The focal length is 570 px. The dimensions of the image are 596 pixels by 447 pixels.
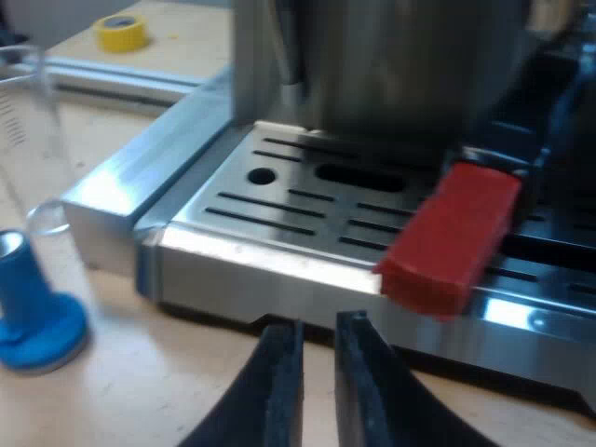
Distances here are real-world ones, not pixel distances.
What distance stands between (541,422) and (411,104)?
0.623ft

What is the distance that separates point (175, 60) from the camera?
0.622 metres

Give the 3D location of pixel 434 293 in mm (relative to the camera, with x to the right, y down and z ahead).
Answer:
(31, 15, 140)

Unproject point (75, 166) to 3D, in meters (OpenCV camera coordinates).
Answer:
(-0.187, -0.055, 0.464)

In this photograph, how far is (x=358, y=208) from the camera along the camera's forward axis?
314mm

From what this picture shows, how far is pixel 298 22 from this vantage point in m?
0.342

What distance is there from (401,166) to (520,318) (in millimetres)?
128

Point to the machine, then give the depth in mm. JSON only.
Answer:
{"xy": [373, 65], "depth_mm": 341}

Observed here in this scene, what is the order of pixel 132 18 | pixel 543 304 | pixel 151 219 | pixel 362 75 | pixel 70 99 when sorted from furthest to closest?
pixel 132 18, pixel 70 99, pixel 362 75, pixel 151 219, pixel 543 304

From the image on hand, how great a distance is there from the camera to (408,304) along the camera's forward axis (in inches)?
5.78

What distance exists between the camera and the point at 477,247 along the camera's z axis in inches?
5.64

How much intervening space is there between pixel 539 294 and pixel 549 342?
2.2cm

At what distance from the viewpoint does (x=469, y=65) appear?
32.1 cm

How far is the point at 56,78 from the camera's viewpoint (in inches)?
21.14

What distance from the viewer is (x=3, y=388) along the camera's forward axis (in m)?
0.296

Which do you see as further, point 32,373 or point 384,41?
point 384,41

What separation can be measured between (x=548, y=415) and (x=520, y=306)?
0.197ft

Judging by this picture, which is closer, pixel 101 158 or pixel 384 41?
pixel 384 41
